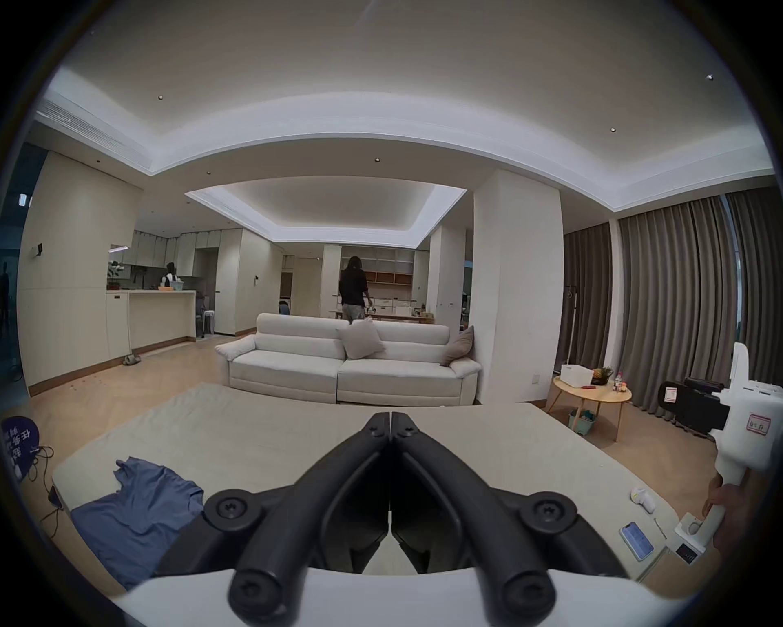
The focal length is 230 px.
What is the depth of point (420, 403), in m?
2.030
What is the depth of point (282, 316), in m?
2.605
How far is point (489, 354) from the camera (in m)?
1.958
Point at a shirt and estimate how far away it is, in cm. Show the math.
Position in the image: (352, 279)
Edge pixels: (353, 268), (353, 304)
Size in pixels = 304 - 268 = 36 px
Physical size ≈ 56.2 cm
Distance = focal length × physical size / size in pixels = 230 × 56.2 / 36 = 359.1 cm
